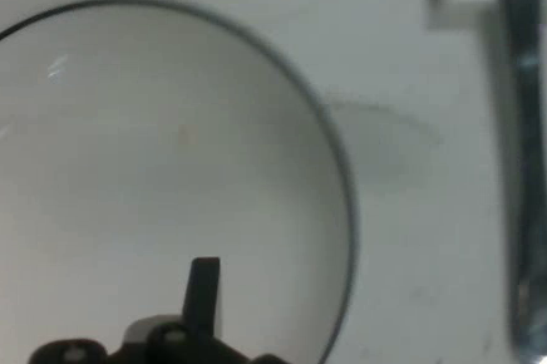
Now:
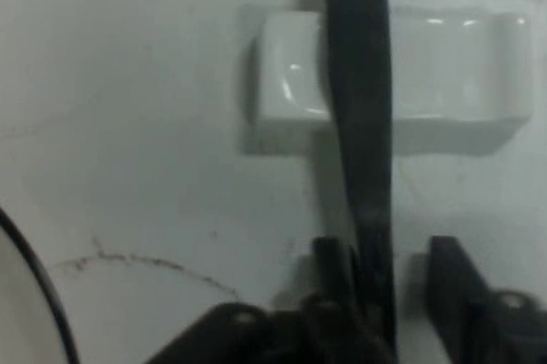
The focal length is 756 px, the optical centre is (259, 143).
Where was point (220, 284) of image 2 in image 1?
[418, 116]
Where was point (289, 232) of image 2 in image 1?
[465, 81]
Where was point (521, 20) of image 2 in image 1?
out of view
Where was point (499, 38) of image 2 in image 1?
out of view
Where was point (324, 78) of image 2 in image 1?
out of view
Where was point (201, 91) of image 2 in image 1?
out of view
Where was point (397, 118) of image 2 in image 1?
out of view
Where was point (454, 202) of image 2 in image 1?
out of view
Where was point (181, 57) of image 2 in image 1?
out of view
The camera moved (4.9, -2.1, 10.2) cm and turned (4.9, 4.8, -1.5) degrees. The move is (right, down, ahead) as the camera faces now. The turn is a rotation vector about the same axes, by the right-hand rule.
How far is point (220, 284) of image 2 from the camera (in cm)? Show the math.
In image 1: (418, 116)
Lens distortion: small
With the camera's turn undone = (418, 116) rotated by (-4.9, -4.8, 1.5) degrees = (353, 184)
Shift in x = 353 - 220 = 133 px
Pixels from centre = 353 - 259 = 94 px
Depth = (focal length × move right - pixels from centre × move ahead) / shift = (756 × 4.9 - 94 × 10.2) / 133 = (3704.4 - 958.8) / 133 = 2745.6 / 133 = 20.6 cm
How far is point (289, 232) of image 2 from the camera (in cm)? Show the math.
In image 1: (465, 81)
Lens distortion: small
With the camera's turn undone = (465, 81) rotated by (-4.9, -4.8, 1.5) degrees = (398, 151)
Shift in x = 398 - 289 = 109 px
Pixels from centre = 398 - 259 = 139 px
Depth = (focal length × move right - pixels from centre × move ahead) / shift = (756 × 4.9 - 139 × 10.2) / 109 = (3704.4 - 1417.8) / 109 = 2286.6 / 109 = 21.0 cm
